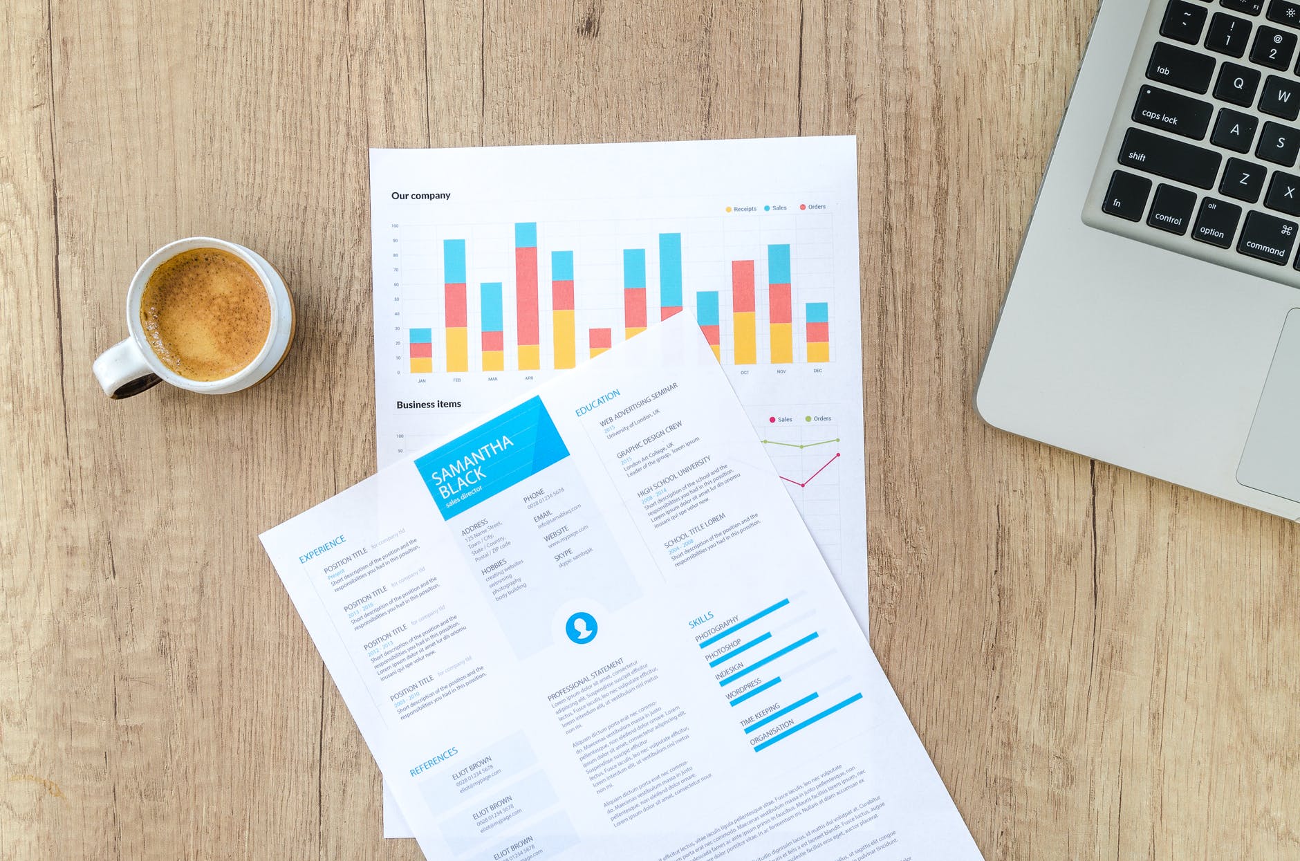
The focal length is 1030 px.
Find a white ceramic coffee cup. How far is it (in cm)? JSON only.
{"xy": [146, 364], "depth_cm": 41.7}
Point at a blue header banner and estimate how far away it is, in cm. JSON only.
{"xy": [491, 458], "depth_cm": 44.5}
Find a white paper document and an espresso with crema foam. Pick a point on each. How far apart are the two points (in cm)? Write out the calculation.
White paper document: at (620, 273), depth ≈ 44.9 cm
Espresso with crema foam: at (205, 314), depth ≈ 43.0 cm
Offset in the image plane ≈ 17.4 cm
Depth offset = 44.9 − 43.0 = 1.9 cm
Straight-line distance = √(offset in the image plane² + depth offset²) = √(17.4² + 1.9²) = 17.5 cm
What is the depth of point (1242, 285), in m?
0.416
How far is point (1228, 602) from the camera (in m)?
0.441
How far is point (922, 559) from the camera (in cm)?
44.4
